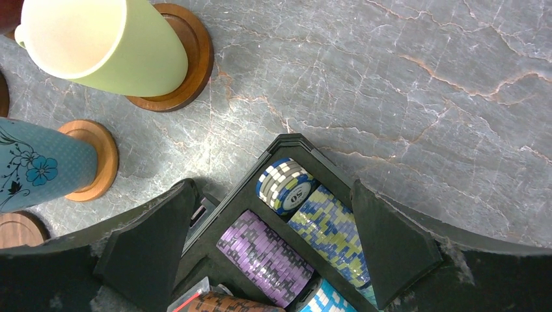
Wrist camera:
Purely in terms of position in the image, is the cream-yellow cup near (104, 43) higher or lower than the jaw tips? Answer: higher
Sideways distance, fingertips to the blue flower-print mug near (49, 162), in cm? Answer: left 18.8 cm
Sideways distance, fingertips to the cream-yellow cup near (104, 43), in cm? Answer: left 12.6 cm
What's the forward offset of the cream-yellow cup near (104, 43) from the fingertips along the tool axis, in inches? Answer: 4.6 in
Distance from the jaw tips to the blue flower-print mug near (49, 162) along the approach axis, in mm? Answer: 63 mm
